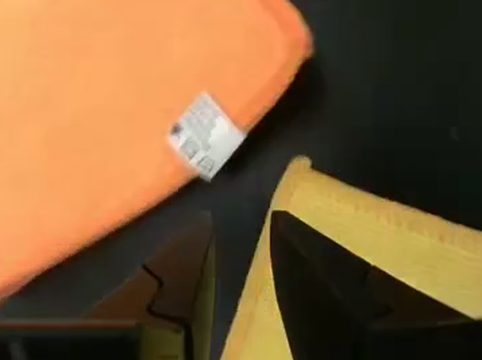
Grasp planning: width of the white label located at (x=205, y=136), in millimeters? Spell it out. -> twenty-one millimetres
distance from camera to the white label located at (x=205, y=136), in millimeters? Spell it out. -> one hundred thirty-eight millimetres
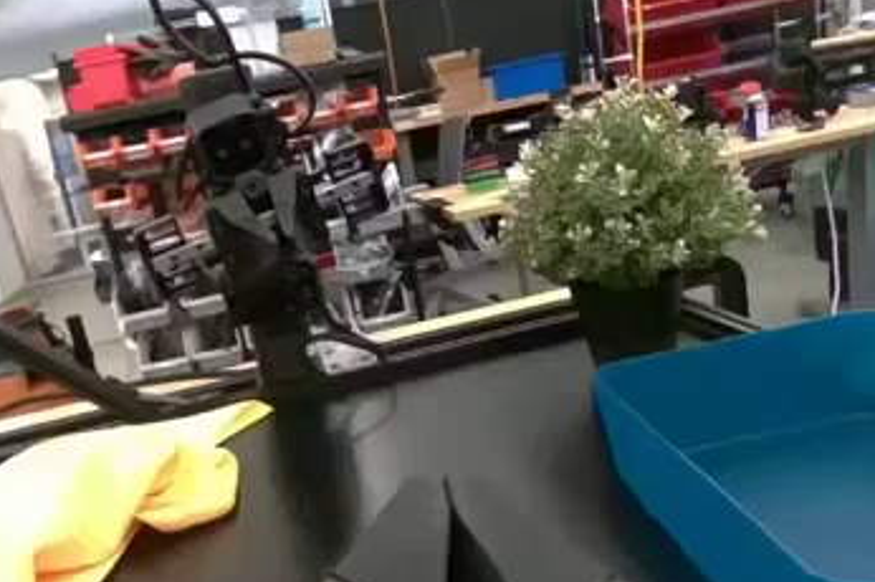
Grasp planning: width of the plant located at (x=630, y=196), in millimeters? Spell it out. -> one hundred sixty-five millimetres
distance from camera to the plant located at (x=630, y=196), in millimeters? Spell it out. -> five hundred fifty-one millimetres
